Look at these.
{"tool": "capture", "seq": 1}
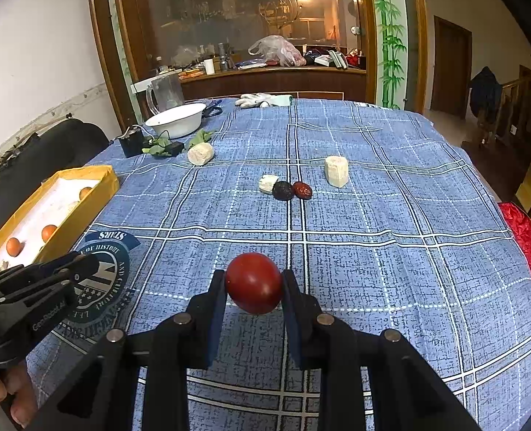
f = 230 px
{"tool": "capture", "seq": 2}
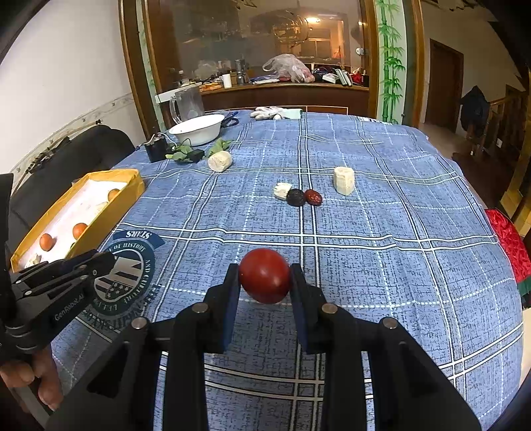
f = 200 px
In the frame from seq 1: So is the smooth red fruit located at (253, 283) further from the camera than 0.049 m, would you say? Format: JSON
{"value": true}
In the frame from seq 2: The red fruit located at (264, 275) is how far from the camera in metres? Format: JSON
{"value_m": 0.092}
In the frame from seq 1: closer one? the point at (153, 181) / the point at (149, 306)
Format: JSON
{"value": "point at (149, 306)"}
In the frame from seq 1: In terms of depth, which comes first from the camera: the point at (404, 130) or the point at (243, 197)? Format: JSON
{"value": "point at (243, 197)"}
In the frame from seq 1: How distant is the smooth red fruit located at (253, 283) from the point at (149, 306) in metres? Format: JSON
{"value_m": 0.122}
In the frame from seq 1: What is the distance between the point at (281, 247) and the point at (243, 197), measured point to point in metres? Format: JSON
{"value_m": 0.087}
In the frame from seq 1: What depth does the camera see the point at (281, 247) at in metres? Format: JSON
{"value_m": 0.202}
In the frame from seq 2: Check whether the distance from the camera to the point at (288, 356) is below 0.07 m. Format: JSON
{"value": false}
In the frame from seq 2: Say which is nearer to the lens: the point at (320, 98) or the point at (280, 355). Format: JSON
{"value": "point at (280, 355)"}
